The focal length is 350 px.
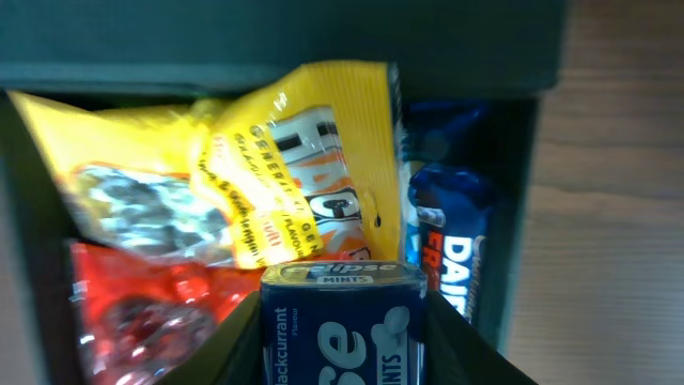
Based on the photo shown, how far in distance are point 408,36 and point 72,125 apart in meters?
0.12

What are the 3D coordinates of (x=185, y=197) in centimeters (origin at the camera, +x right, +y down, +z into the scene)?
(-6.0, 0.3, 13.6)

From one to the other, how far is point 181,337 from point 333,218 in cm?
8.7

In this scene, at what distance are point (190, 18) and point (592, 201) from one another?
222 mm

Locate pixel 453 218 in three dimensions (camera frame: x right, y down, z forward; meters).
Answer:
(0.045, 0.011, 0.136)

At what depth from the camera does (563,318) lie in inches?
8.52

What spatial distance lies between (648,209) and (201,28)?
248 millimetres

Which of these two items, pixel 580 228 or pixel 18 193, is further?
pixel 580 228

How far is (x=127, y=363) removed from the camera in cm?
15.3

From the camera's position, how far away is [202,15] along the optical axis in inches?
4.22

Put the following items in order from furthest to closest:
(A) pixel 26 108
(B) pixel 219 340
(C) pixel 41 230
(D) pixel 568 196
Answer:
(D) pixel 568 196, (C) pixel 41 230, (A) pixel 26 108, (B) pixel 219 340

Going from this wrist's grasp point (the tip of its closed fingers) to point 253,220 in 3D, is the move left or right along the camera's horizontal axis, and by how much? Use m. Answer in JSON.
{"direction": "left", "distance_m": 0.033}

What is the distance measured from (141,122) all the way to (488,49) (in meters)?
0.13

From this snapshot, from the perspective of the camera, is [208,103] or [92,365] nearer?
[208,103]

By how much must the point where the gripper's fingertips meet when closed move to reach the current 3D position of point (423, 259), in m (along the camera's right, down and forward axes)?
(0.035, -0.007, 0.047)

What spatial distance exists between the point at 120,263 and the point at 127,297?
1.6 centimetres

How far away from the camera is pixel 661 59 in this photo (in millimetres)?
181

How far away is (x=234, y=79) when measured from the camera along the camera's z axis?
0.364 feet

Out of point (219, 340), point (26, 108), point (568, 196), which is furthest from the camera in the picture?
point (568, 196)

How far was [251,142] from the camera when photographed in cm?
11.5

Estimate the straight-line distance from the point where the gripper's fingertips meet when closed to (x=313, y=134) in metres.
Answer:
0.06

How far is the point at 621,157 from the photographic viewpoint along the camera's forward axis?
0.19 m

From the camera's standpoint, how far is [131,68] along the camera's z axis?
0.11 meters

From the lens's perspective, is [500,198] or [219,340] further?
[500,198]

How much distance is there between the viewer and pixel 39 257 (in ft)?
0.48

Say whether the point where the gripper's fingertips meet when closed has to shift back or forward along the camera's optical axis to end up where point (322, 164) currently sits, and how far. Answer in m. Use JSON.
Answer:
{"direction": "forward", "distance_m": 0.028}

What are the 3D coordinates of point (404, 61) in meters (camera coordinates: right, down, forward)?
(0.020, -0.040, 0.108)
